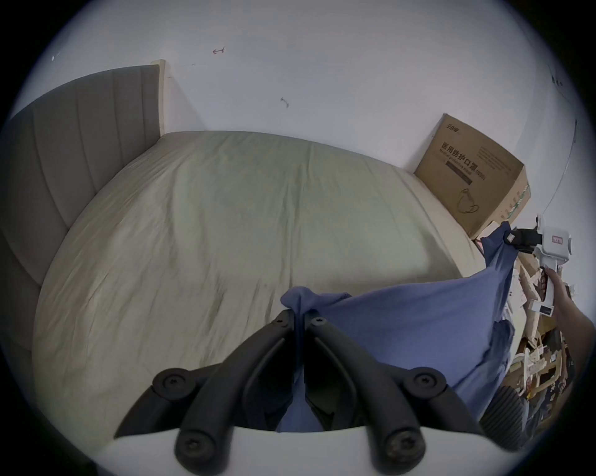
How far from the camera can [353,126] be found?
755 mm

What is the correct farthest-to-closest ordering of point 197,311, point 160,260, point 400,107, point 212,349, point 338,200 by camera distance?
point 400,107 > point 338,200 > point 160,260 > point 197,311 > point 212,349

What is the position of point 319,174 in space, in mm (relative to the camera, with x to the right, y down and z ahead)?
(66, -202, 524)

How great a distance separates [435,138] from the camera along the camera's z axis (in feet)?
2.563

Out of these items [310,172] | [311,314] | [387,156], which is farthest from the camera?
[387,156]

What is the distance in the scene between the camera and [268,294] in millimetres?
235

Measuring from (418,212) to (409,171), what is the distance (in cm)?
64.4

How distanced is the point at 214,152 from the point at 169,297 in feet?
1.595

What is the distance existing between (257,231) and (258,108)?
67.3cm

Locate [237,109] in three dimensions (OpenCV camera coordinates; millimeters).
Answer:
(-276, -584, 627)

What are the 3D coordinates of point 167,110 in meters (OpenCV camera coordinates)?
(-0.615, -0.606, 0.527)

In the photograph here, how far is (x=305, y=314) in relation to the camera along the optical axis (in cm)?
10.1

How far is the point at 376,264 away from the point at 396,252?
85 millimetres

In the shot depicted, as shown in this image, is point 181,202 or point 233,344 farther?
point 181,202

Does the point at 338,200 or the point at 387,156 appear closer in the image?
the point at 338,200

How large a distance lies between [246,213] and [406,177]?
0.911 metres

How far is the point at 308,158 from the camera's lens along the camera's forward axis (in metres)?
0.600

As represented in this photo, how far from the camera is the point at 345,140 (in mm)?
814

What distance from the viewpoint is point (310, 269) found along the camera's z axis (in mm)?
280

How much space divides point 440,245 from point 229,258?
586 mm

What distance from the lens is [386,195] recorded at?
1.814ft

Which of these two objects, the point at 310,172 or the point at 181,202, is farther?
the point at 310,172

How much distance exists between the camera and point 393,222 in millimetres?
444
